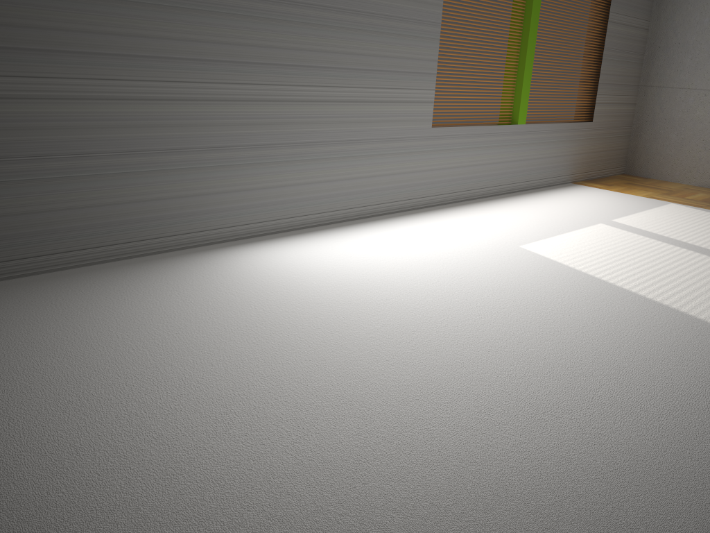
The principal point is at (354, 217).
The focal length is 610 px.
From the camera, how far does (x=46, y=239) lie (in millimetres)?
3048

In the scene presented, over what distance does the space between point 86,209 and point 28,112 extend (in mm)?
550

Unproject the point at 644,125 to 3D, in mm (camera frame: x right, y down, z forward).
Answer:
(3521, -1111, 7456)

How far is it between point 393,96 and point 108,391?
3.09 metres

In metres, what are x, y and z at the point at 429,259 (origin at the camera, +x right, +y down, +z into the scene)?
(0.45, 0.25, 3.72)

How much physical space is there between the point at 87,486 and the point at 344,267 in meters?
2.01

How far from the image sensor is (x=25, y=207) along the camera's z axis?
295 cm

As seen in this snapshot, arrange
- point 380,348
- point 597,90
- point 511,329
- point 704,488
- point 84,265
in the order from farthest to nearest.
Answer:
1. point 597,90
2. point 84,265
3. point 511,329
4. point 380,348
5. point 704,488

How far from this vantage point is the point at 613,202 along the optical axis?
19.1 ft

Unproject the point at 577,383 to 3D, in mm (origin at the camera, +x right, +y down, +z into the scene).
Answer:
(839, 626, 2313)

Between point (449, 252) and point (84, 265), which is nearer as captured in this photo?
point (84, 265)

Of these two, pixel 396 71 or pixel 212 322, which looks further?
pixel 396 71

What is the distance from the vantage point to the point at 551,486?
1721mm

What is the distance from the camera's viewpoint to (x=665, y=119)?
23.8ft

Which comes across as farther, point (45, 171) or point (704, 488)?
point (45, 171)

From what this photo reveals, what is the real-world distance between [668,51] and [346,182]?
16.2ft

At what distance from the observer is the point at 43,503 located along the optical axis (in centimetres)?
153

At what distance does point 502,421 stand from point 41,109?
246 centimetres

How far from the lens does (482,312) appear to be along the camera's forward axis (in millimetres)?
2938

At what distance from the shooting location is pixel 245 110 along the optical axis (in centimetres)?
368

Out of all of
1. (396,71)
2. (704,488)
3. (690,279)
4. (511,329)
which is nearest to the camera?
(704,488)

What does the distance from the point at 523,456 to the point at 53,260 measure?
7.98 ft

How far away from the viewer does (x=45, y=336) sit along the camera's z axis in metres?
2.42
